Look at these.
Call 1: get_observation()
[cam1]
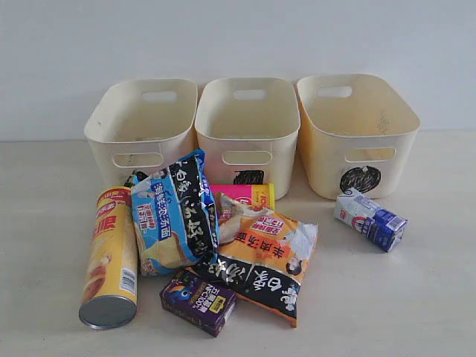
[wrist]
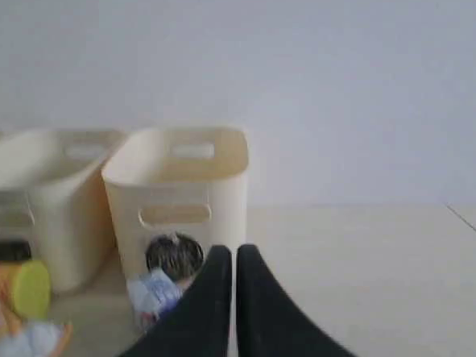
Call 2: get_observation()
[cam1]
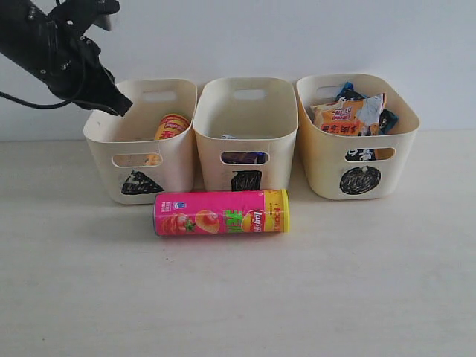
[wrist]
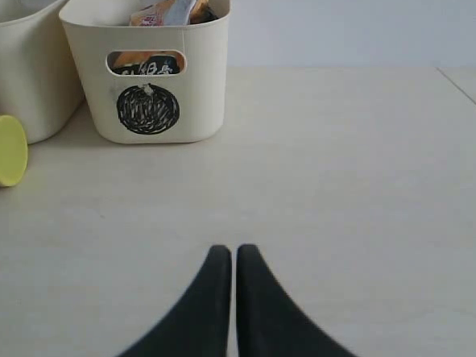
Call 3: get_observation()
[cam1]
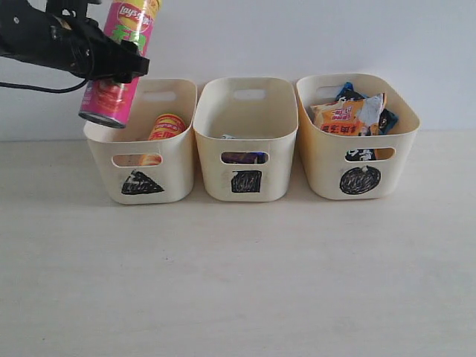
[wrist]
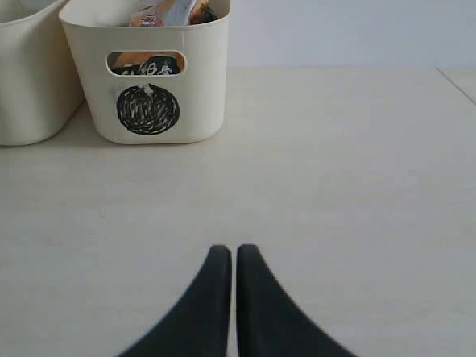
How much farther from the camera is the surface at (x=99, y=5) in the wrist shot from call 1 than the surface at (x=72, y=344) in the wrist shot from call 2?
307 millimetres
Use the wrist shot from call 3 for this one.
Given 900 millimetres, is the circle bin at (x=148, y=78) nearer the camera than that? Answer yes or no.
yes
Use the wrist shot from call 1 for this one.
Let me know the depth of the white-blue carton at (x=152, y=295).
411 millimetres
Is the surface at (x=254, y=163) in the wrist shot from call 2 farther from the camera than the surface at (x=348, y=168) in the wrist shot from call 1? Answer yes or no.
no
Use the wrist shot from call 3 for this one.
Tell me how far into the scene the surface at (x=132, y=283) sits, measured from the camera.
320 millimetres
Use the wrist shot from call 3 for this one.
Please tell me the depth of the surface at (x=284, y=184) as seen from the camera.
418 millimetres
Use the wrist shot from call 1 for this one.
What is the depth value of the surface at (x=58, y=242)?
473 millimetres
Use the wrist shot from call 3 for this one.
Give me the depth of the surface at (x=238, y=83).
615 millimetres
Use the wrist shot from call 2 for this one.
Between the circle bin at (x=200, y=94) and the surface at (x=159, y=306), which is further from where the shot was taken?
the circle bin at (x=200, y=94)
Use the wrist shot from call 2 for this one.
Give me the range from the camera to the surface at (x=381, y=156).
461 millimetres
